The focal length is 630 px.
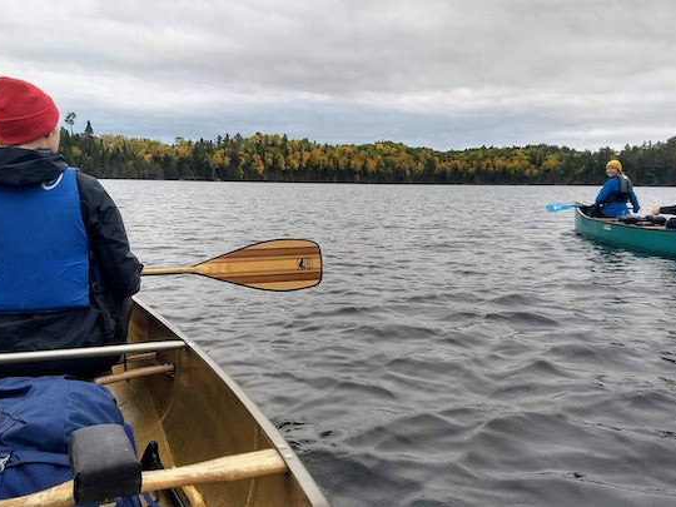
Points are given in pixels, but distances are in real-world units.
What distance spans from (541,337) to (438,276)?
16.5 feet

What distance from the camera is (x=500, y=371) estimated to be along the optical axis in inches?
262

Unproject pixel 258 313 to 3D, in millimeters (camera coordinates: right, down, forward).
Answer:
(-1193, 903, 9477)

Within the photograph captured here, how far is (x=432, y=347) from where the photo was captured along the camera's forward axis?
7.58m

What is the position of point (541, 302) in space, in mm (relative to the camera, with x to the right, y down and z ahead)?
(3283, 789, 10223)

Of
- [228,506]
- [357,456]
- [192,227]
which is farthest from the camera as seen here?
[192,227]

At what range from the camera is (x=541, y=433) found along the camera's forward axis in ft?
16.8

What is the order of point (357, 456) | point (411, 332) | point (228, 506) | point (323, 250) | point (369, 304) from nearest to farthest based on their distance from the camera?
point (228, 506), point (357, 456), point (411, 332), point (369, 304), point (323, 250)

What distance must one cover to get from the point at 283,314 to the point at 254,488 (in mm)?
6506

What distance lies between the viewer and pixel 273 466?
248 centimetres

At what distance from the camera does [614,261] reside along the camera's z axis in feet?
48.4

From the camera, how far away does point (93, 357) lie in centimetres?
341

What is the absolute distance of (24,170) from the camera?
2.87 m

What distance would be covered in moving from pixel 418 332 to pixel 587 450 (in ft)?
11.8

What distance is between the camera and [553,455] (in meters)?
4.75

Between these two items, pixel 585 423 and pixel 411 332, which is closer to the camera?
pixel 585 423

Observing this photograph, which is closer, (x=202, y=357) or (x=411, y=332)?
(x=202, y=357)

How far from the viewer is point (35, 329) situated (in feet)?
10.3

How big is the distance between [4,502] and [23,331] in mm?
1351

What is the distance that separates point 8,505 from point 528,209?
43992mm

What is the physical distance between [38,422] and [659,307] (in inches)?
381

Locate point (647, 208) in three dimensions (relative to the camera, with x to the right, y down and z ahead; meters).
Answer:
(20.34, -2.95, 41.62)

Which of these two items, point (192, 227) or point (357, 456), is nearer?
point (357, 456)
